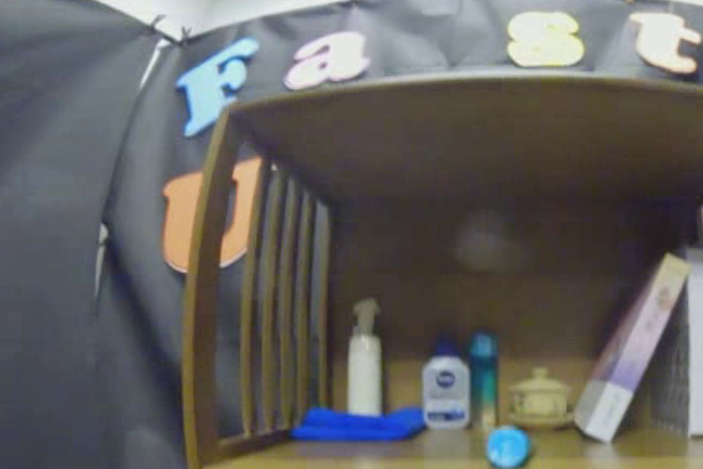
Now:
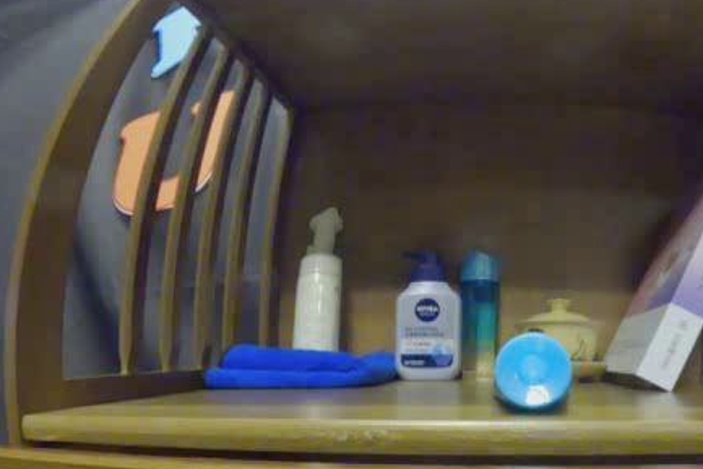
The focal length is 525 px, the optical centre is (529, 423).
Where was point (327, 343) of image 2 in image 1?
[373, 405]
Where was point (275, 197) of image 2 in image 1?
[324, 283]
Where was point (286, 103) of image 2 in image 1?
[325, 202]
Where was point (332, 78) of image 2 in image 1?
[360, 186]
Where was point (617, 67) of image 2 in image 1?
[580, 179]
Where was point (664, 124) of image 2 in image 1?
[625, 213]
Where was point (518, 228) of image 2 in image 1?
[510, 306]
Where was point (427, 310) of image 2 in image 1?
[445, 380]
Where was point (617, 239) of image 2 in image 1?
[586, 315]
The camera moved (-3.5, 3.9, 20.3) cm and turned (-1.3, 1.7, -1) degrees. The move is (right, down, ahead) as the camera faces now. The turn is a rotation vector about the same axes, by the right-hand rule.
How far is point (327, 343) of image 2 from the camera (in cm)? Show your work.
In image 1: (373, 405)
Lens distortion: too large to triangulate
Depth ≈ 48.9 cm
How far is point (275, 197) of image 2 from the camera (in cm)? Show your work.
In image 1: (324, 283)
Lens distortion: too large to triangulate
Depth ≈ 48.7 cm
